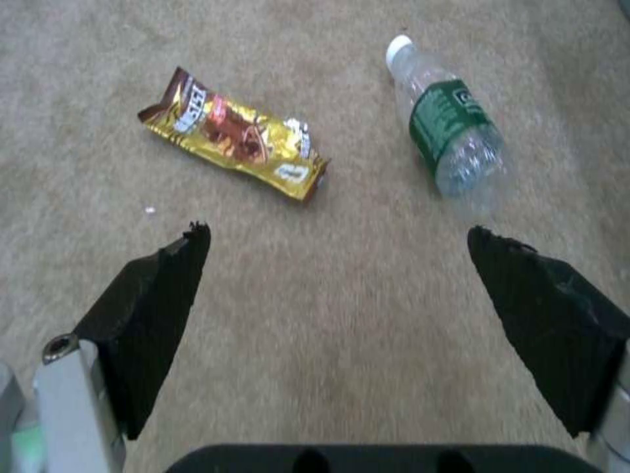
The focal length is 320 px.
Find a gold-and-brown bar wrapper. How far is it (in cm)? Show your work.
Position in the image: (236, 133)
Endpoints: (220, 166), (247, 106)
Size in the image = √((247 − 220)² + (166 − 106)²) = 66 px
Real size ≈ 7.0 cm
Depth = focal length × real size ÷ size in the image = 320 × 7.0 ÷ 66 = 33.9 cm
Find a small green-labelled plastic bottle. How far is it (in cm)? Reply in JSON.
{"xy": [453, 124], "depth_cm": 25.5}
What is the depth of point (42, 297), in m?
0.272
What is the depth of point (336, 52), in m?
0.402
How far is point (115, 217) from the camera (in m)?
0.306
